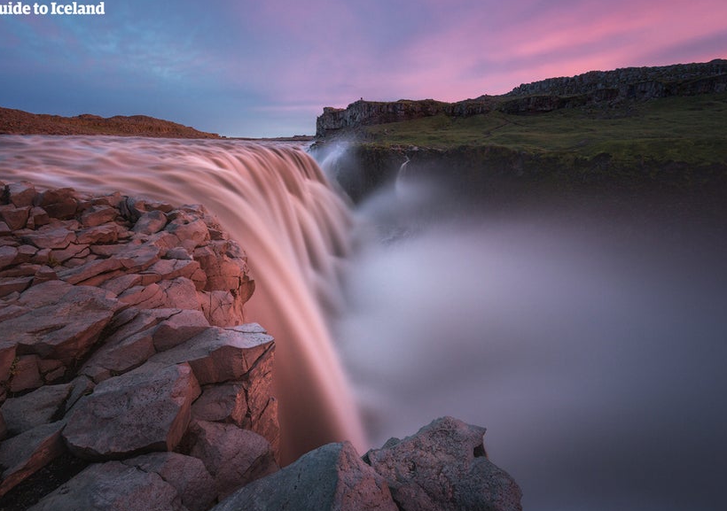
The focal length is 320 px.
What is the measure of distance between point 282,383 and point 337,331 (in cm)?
520

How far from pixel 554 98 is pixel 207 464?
56633 mm

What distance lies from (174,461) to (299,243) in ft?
43.0

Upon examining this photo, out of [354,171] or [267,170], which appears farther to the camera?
[354,171]

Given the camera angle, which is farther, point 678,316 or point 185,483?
point 678,316

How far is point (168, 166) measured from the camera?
45.9 ft

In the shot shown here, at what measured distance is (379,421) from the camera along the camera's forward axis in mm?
9616

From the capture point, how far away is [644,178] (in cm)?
1802

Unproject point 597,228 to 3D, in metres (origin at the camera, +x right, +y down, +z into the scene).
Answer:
(13.49, -1.54, 18.73)

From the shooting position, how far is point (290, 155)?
81.7ft

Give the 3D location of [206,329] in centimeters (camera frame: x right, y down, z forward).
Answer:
(-251, 118, 493)

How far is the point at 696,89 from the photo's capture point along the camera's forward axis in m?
41.4

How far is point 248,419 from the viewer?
15.0 ft

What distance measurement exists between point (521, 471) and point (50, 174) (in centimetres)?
1789

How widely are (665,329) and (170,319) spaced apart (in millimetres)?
18581

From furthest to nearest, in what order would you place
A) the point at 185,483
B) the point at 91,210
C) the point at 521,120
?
the point at 521,120 > the point at 91,210 > the point at 185,483

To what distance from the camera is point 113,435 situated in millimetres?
3257

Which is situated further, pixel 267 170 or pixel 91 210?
pixel 267 170

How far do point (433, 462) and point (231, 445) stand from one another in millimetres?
2621

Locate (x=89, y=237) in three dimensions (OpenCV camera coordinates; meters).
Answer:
(-5.70, -0.37, 6.40)

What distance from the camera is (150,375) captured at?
12.7ft

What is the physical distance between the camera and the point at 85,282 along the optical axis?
5.51 meters

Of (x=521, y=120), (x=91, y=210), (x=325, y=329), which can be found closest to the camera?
(x=91, y=210)
